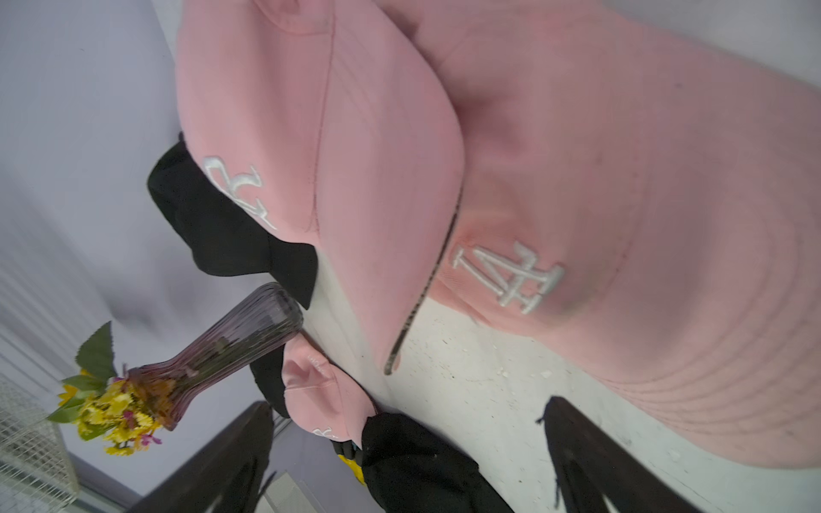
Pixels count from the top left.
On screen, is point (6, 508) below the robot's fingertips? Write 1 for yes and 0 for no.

1.

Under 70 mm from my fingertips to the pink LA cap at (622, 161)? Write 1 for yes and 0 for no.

0

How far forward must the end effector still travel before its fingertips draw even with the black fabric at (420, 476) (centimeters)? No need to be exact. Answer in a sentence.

The along-axis distance from the fingertips to the black fabric at (420, 476) works out to 13 cm.

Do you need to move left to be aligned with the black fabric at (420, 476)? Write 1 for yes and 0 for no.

0

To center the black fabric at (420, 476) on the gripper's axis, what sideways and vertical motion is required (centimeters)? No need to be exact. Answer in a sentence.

In gripper coordinates, pointing the fingers straight at the black fabric at (420, 476) calls for a shift of 2 cm to the right and 29 cm down.

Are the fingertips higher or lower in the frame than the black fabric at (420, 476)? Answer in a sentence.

In the frame, the fingertips appear higher than the black fabric at (420, 476).

